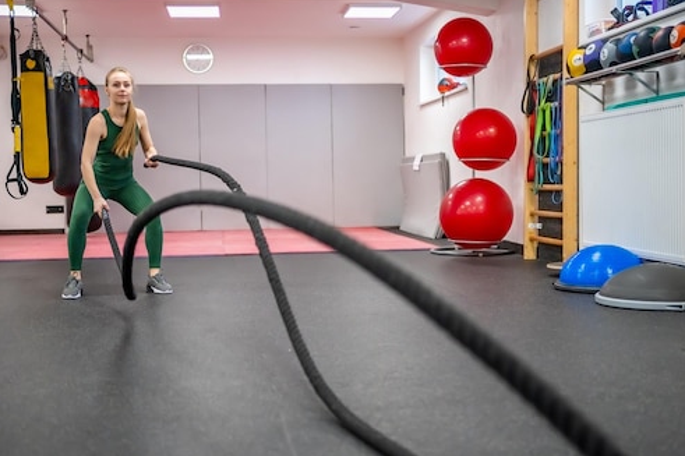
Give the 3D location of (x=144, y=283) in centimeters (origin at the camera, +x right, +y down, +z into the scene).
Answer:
(-128, 36, 505)

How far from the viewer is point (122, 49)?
1031 cm

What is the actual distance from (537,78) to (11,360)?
4439mm

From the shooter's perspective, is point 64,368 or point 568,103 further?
point 568,103

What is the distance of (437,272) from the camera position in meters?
5.33

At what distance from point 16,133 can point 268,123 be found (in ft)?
18.0

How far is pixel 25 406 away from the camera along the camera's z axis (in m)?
2.23

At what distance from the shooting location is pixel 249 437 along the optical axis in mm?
1916

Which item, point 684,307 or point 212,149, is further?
point 212,149

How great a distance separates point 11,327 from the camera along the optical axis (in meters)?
3.56

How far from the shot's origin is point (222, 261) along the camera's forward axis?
6403 mm

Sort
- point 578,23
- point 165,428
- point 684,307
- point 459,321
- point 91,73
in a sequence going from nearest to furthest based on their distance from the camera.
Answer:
point 459,321
point 165,428
point 684,307
point 578,23
point 91,73

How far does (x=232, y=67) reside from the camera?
10.5 metres

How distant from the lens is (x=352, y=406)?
84.6 inches

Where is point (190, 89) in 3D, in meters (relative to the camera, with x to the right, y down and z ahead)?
(-2.03, -1.84, 10.45)

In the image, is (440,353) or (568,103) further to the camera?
(568,103)

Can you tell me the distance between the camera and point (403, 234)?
9177 millimetres

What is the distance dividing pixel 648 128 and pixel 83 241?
127 inches

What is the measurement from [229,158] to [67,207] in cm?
217

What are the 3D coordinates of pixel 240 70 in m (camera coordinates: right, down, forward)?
(-1.37, -2.12, 10.52)

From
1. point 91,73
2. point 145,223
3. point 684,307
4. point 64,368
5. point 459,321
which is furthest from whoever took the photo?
point 91,73

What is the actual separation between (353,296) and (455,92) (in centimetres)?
456

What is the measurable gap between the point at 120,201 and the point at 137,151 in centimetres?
598
